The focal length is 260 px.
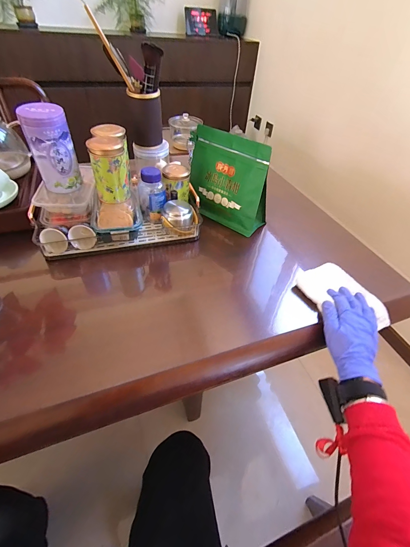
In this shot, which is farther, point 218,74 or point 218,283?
point 218,283

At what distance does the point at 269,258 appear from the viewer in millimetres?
2393

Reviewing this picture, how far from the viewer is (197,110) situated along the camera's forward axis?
6.131 feet

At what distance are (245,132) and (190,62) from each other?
25.39 inches

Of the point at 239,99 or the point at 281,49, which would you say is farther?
the point at 239,99

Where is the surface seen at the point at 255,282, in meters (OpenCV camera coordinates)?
(0.498, 0.086, 2.600)

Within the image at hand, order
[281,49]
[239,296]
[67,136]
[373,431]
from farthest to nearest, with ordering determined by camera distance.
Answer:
[239,296], [281,49], [67,136], [373,431]

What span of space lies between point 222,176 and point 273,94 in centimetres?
162.4

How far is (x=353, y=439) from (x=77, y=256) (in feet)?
1.958

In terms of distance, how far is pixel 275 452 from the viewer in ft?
3.175

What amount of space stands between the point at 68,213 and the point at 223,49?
69.93 inches

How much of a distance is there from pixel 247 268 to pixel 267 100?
4.528 ft

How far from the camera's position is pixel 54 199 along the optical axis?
591 mm

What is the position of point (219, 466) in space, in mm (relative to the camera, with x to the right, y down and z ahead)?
(55, 719, 972)

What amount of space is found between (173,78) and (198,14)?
672 mm

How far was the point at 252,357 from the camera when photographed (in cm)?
45.7

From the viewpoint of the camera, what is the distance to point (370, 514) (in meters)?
0.290

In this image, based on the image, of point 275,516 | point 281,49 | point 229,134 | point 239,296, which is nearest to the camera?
point 229,134

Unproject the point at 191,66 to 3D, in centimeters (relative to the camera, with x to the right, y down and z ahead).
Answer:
(-8.6, -131.1, 165.5)

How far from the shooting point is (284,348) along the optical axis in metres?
0.480

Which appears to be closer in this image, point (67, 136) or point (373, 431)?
point (373, 431)

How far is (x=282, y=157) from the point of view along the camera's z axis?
192.0 centimetres

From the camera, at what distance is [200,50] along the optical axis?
1627mm
